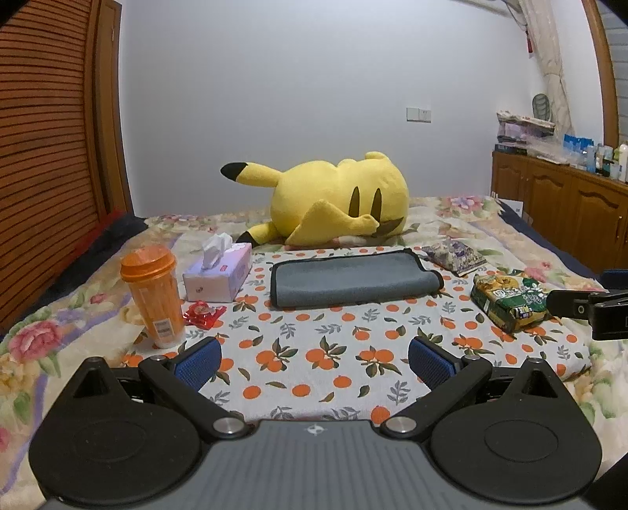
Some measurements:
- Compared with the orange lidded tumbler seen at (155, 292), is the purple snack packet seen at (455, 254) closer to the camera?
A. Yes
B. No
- B. No
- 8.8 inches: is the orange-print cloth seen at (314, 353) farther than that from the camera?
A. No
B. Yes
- B. Yes
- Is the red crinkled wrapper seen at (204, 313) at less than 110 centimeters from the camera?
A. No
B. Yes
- B. Yes
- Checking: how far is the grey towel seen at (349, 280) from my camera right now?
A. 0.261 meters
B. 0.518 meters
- B. 0.518 meters
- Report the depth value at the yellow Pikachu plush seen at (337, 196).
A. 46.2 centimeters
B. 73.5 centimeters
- B. 73.5 centimeters
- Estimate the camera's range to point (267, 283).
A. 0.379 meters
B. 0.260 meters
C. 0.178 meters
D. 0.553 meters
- D. 0.553 meters
